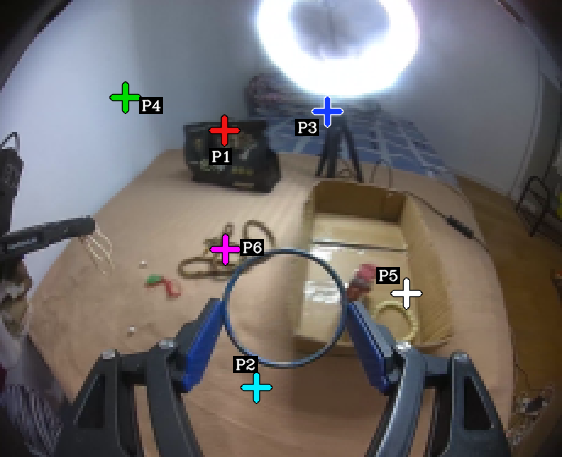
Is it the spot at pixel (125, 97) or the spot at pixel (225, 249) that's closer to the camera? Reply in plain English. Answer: The spot at pixel (125, 97) and the spot at pixel (225, 249) differ in depth, and the closer of them is the spot at pixel (225, 249).
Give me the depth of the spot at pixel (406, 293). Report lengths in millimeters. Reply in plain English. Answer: From the viewpoint of this photo, the spot at pixel (406, 293) is 253 millimeters away.
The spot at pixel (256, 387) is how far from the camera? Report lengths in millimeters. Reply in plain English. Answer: The distance between the lens and the spot at pixel (256, 387) is 191 millimeters.
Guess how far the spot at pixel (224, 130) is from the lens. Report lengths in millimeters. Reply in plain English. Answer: Looking through the camera, the spot at pixel (224, 130) is about 395 millimeters away.
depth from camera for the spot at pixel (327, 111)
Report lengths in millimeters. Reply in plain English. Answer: The spot at pixel (327, 111) appears at a camera distance of 334 millimeters.
